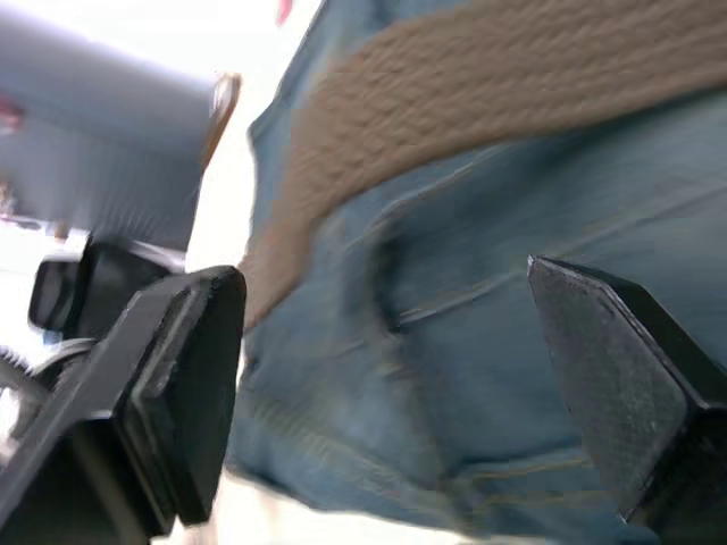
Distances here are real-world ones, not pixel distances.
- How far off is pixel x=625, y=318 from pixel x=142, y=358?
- 0.070 meters
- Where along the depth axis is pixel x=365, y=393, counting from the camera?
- 0.190 meters
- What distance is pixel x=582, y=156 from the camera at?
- 0.105 meters
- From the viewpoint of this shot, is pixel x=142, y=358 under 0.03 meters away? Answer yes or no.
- no
